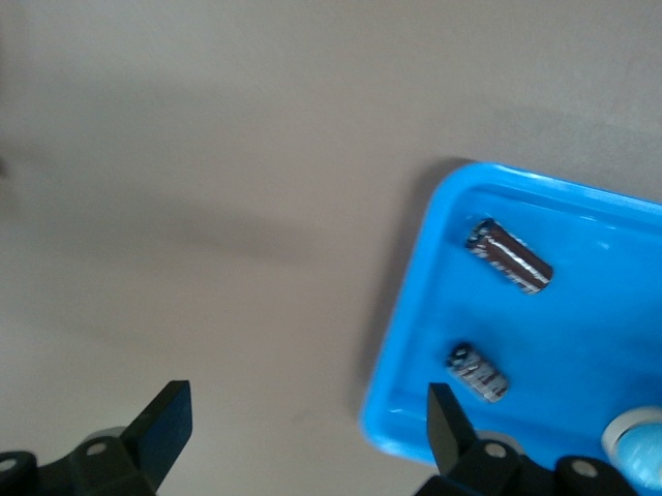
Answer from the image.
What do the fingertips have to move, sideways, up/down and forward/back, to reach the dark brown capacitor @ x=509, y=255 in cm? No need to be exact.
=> right by 14 centimeters, up by 5 centimeters, forward by 13 centimeters
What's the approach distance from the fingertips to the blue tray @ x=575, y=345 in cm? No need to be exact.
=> 17 centimeters
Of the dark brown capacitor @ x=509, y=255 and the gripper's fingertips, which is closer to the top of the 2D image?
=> the dark brown capacitor @ x=509, y=255
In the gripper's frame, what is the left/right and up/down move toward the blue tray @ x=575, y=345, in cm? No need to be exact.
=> right by 21 centimeters, down by 3 centimeters
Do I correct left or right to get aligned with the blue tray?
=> right
